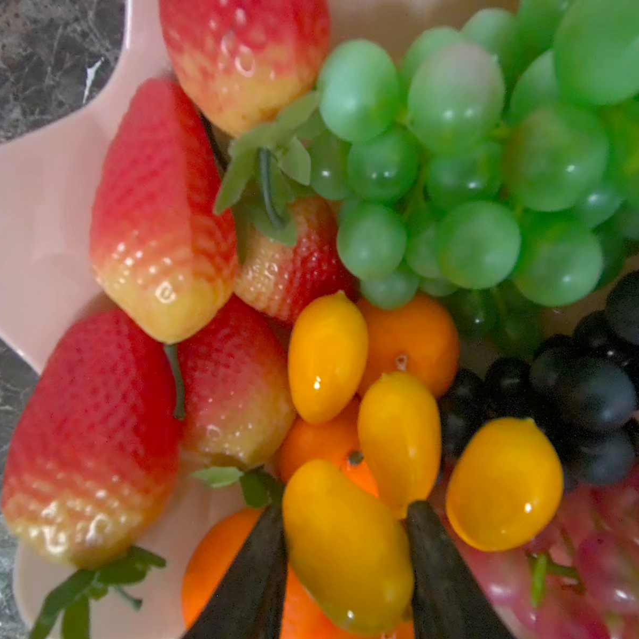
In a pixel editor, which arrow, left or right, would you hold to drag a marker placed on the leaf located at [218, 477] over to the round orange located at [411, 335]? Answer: Right
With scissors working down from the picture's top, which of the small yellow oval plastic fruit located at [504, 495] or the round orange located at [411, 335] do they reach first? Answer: The round orange
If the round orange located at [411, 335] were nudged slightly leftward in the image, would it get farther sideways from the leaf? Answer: No
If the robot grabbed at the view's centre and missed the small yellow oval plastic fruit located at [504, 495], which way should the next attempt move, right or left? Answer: Right
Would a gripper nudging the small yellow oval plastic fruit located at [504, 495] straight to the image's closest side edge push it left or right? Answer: Right
